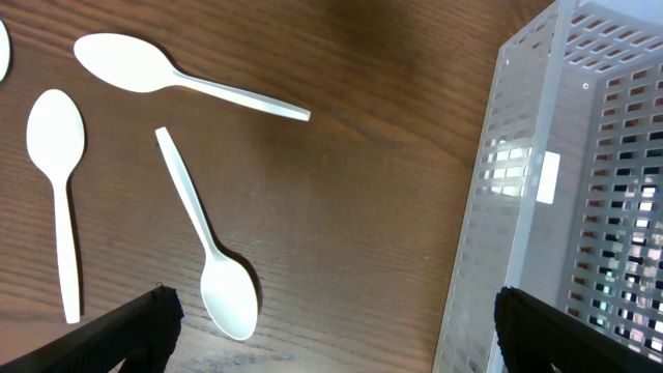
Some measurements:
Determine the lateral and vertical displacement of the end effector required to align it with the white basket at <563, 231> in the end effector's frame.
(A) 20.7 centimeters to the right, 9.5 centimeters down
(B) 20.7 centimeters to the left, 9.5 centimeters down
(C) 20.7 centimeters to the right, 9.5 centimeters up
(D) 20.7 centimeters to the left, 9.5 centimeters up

(A)

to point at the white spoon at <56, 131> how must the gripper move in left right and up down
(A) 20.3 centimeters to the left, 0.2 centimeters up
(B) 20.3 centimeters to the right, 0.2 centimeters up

(A)

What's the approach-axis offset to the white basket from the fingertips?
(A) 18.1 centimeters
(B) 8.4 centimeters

(A)

